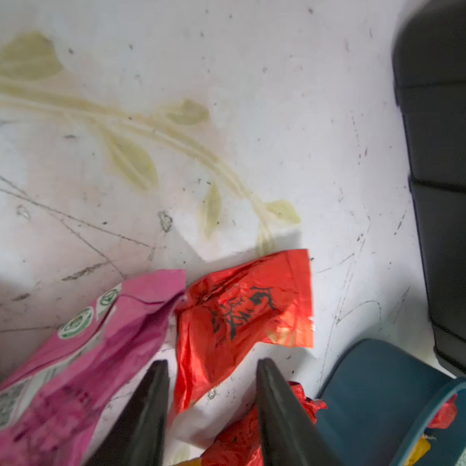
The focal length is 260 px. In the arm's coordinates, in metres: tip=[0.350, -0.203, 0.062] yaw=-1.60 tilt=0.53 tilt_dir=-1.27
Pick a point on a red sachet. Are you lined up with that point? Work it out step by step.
Red sachet: at (247, 305)
Going straight down, the gripper lands at: (182, 328)
Offset right in the picture ≈ 0.038 m
Offset up in the picture ≈ -0.002 m
Picture right, in the arm's axes = (cos(yaw), sin(yaw)) = (cos(-1.60), sin(-1.60)) = (-0.029, -1.000)
Picture up, in the arm's axes = (-sin(yaw), cos(yaw)) = (1.000, -0.029)
Move = offset right * picture right + offset up * picture up = 0.038 * (-0.029, -1.000) + (-0.002) * (1.000, -0.029) = (-0.003, -0.038) m
Target = tip + move = (0.350, -0.203) + (-0.003, -0.038) = (0.347, -0.241) m
Distance to move = sqrt((-0.003)^2 + (-0.038)^2) = 0.038 m
Lined up (within 0.02 m)? 0.038 >= 0.02, so no
